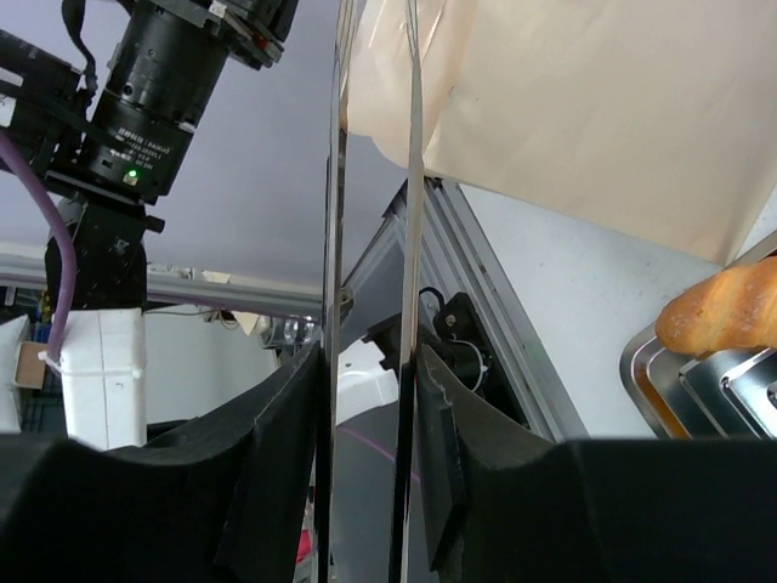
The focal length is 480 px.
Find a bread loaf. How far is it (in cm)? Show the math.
Pixel: (726, 312)
Endpoints: (714, 276), (721, 349)
Size in pixels = √((721 - 714)² + (349 - 276)²) = 73 px
Actual size ≈ 5.5 cm
Depth = focal length · actual size / size in pixels = 480 · 5.5 / 73 = 36.2 cm
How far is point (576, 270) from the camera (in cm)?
49.7
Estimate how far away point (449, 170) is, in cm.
22.8
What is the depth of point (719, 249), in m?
0.372
